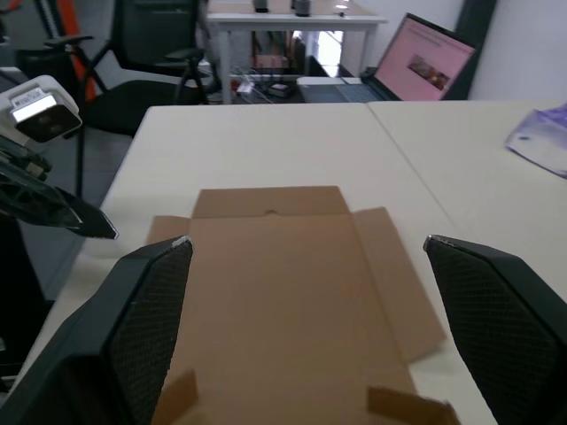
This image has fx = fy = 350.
Input: Where along the depth axis is point x=142, y=279, counting from the camera, in inches?
Output: 2.7 inches.
Input: Which is the more distant of point x=351, y=237 and point x=364, y=364?
Output: Point x=351, y=237.
Input: Could you check which is nearer to the camera, point x=507, y=296 or point x=508, y=142?
Output: Point x=507, y=296.
Input: Distance of point x=45, y=185 from the lens, in inches?
Output: 9.8 inches.
